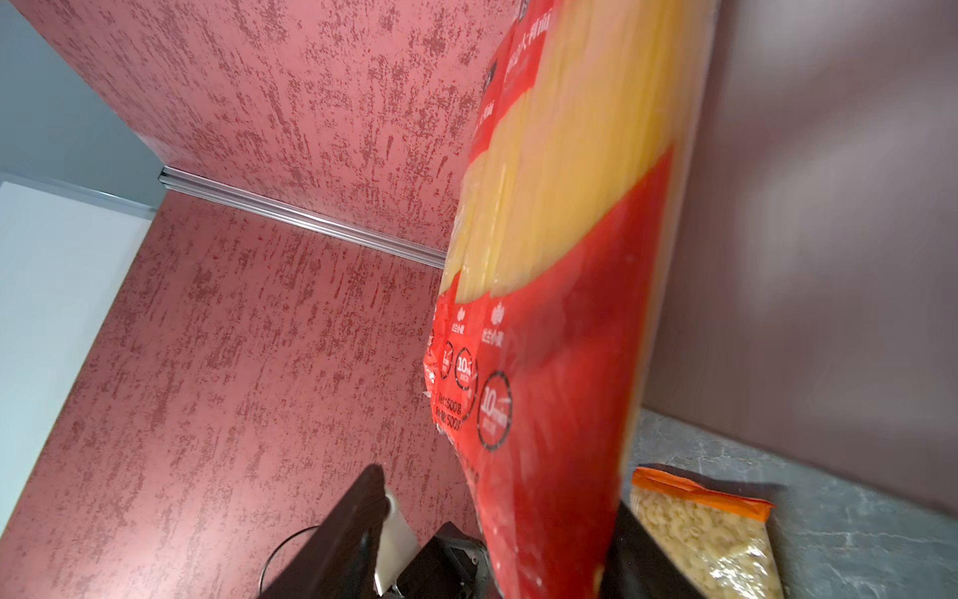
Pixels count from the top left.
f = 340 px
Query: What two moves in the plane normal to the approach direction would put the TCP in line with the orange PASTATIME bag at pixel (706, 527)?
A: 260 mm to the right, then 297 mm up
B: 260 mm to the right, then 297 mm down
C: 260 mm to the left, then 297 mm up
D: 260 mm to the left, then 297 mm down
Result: B
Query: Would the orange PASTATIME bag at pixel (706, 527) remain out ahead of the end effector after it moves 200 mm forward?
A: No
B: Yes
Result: A
